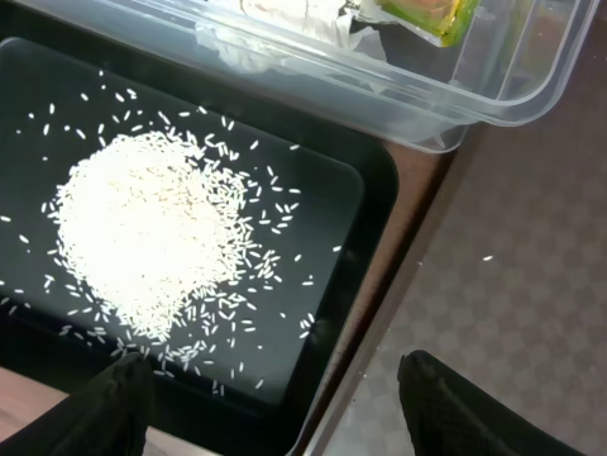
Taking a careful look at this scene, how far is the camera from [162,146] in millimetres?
249

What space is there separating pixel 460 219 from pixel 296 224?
10.1 cm

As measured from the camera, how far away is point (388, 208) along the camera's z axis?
23.7 cm

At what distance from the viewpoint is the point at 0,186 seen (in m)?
0.245

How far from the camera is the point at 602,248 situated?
0.869ft

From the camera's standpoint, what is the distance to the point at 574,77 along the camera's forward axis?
0.262m

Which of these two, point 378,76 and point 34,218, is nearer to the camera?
point 378,76

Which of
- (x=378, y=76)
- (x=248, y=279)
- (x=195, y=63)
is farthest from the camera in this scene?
(x=248, y=279)

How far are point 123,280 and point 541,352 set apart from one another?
0.265 meters

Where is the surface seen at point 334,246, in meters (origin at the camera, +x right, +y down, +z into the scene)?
(0.019, 0.011, 0.257)

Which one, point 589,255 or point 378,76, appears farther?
point 589,255

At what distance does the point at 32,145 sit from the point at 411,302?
258mm

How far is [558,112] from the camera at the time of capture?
0.261 meters

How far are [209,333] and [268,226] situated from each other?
0.077 meters

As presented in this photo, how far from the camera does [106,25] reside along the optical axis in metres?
0.204

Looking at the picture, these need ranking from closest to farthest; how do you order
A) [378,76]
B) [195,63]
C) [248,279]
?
1. [378,76]
2. [195,63]
3. [248,279]

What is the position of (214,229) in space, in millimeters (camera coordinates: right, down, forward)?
(-56, 1, 252)

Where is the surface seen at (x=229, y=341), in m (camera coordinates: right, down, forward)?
(-0.047, 0.071, 0.255)

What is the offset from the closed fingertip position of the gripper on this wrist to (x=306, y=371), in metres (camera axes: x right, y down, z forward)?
(0.010, 0.055, 0.161)

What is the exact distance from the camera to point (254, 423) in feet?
0.835

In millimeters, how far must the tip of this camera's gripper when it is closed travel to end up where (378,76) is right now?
114

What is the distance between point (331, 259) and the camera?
0.844 feet

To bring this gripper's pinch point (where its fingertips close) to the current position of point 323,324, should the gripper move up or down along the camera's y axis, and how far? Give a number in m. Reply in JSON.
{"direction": "down", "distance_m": 0.026}

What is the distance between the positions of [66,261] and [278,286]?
13.6 centimetres

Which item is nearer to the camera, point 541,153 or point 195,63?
point 195,63

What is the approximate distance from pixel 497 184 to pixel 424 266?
0.221 feet

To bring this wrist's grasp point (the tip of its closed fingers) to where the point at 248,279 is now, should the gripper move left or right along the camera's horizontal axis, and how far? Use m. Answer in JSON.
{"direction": "left", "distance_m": 0.026}
